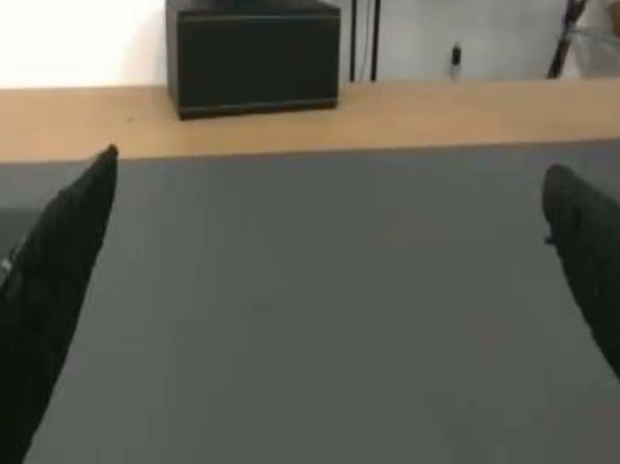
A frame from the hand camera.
Input: Tell me how far into the scene the bare mat near [309, 306] sits, measured from the camera.
Output: ~13.9 inches
Input: Is the point at [253, 376] nearer the camera than the point at [293, 17], or is it the reverse?
Output: the point at [253, 376]
Input: How far is the point at [126, 25] from where the picture was taken?
Output: ~29.2 inches
Input: depth check: the point at [519, 334] vs the point at [398, 63], which is farther
Output: the point at [398, 63]
Input: How far is the point at [126, 25] away from the point at [398, 63]?
Output: ~100.5 inches
Input: Q: distance between the point at [609, 284] and the point at [293, 17]?
Output: ~23.0 inches
